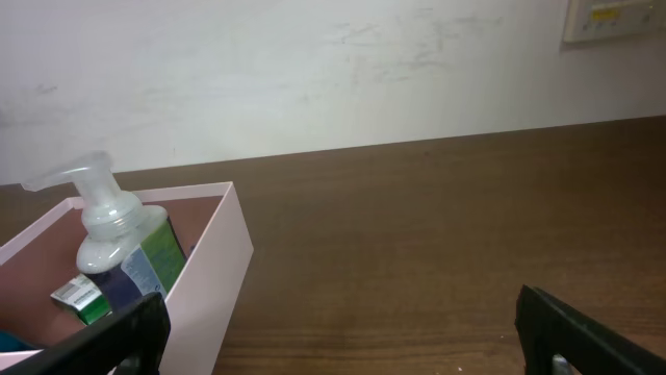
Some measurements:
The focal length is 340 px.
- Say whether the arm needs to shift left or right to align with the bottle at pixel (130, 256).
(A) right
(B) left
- B
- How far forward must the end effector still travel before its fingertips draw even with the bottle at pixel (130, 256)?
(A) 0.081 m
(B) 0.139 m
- B
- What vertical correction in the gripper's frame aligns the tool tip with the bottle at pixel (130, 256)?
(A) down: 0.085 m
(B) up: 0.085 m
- A
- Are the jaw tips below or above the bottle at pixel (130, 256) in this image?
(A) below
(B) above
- A
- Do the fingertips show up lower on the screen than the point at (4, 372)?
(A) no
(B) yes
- A
